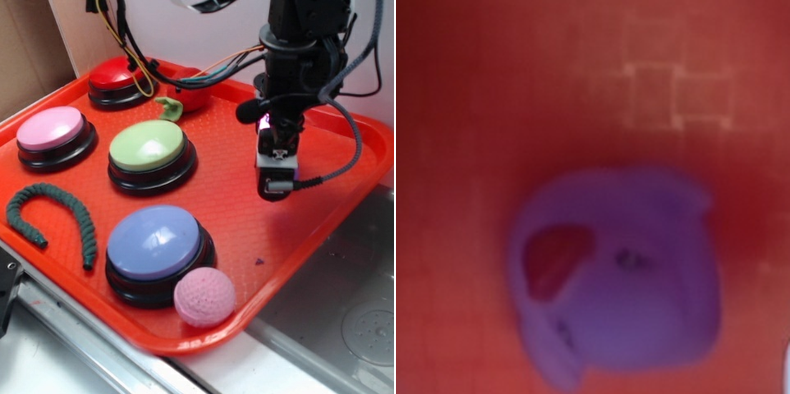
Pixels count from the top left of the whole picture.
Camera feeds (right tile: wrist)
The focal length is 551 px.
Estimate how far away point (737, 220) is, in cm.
9.4
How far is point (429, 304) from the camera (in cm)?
9.0
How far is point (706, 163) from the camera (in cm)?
9.2
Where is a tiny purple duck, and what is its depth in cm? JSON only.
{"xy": [619, 288], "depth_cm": 7.4}
